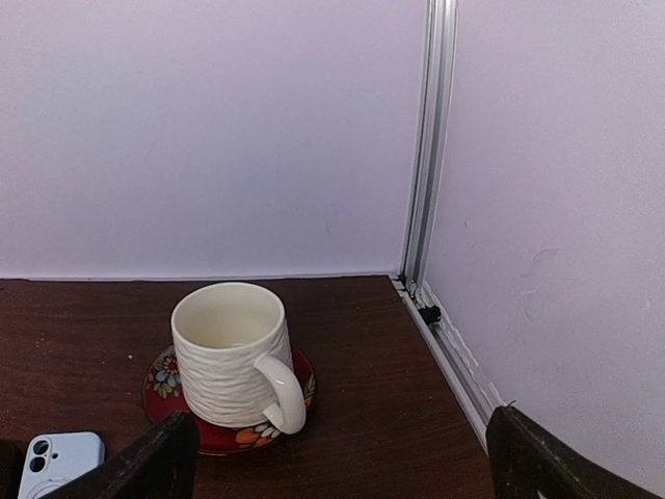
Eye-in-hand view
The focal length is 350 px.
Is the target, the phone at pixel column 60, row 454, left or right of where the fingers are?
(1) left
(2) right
(1) left
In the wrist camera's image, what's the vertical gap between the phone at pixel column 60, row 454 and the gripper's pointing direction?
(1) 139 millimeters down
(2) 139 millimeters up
(1) 139 millimeters down
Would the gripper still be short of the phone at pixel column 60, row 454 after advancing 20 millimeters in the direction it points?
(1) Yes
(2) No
(1) Yes
